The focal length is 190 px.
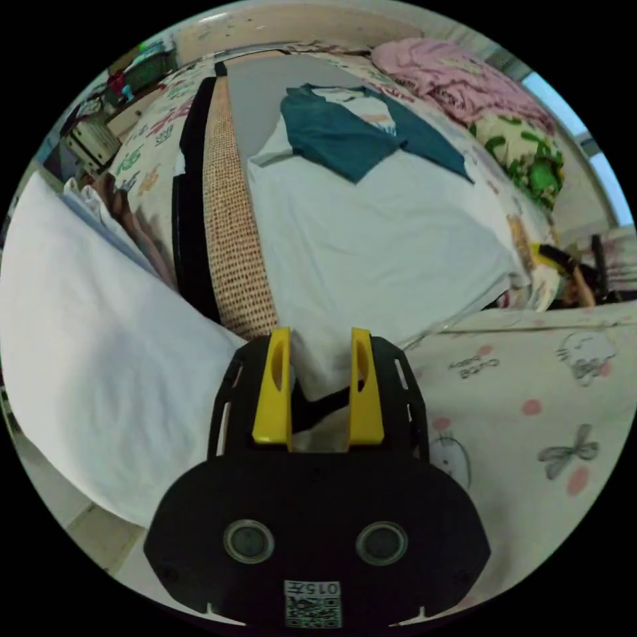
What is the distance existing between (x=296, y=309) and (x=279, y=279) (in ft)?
0.18

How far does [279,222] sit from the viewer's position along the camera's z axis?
290mm

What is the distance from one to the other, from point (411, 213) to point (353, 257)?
0.585 feet

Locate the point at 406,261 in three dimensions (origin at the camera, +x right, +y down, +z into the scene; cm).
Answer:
(16.2, -10.5, 31.5)

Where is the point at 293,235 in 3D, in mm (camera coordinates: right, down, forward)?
(-41, -137, 290)

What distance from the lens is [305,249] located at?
29.0 cm

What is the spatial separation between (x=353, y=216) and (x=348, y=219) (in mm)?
13

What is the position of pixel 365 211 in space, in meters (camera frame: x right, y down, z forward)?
(0.089, -0.203, 0.315)

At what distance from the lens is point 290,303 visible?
0.933ft

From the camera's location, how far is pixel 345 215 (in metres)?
0.31

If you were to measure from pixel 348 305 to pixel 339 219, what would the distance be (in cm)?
15.6

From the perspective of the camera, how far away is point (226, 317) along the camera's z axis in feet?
0.95

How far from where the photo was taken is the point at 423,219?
0.33 m

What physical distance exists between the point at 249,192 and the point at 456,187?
0.53 metres

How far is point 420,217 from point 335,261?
22.5 cm

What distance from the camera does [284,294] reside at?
28.6 cm

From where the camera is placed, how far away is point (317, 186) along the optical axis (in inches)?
12.11

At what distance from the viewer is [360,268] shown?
0.990 feet
